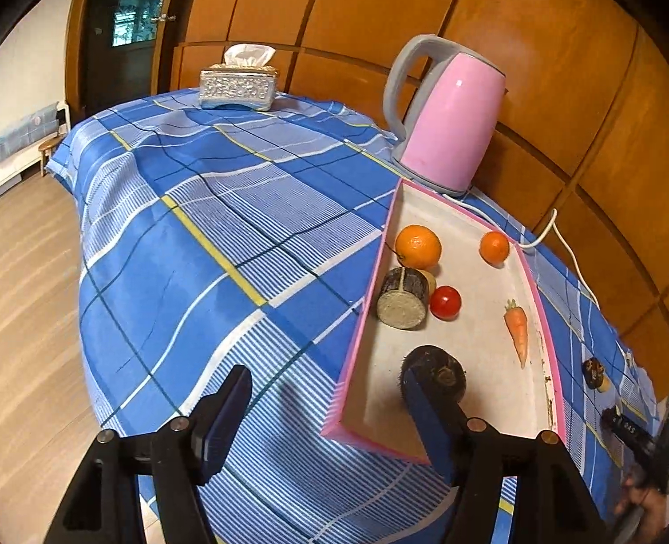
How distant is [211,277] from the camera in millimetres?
180

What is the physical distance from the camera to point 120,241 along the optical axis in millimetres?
202

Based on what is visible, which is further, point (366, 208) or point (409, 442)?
point (366, 208)

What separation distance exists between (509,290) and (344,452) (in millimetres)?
265

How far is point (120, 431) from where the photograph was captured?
133mm

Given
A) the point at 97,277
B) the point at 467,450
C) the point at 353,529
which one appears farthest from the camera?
the point at 97,277

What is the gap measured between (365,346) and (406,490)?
0.10m

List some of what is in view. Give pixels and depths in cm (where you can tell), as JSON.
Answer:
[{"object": "pink kettle", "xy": [449, 115], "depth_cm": 32.6}, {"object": "silver tissue box", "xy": [239, 86], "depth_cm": 46.4}, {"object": "small carrot", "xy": [519, 330], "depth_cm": 21.4}, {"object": "red tomato", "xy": [445, 302], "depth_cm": 19.8}, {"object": "pink-rimmed tray", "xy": [365, 324]}, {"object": "dark round fruit", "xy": [436, 372]}]

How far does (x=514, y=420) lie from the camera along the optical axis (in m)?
0.16

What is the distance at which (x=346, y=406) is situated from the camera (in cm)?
14.0

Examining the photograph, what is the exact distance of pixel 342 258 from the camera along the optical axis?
0.23 m

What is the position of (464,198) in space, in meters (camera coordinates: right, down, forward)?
(0.232, -0.136, 0.438)

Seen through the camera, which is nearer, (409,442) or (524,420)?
(409,442)

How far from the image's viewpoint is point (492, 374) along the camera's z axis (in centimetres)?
18.6

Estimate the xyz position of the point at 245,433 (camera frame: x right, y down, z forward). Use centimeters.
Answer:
(-5.7, 10.2, 14.5)

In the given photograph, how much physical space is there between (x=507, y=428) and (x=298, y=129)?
1.730ft

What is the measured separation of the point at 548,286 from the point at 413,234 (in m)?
0.31

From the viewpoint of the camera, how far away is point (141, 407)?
0.15 metres
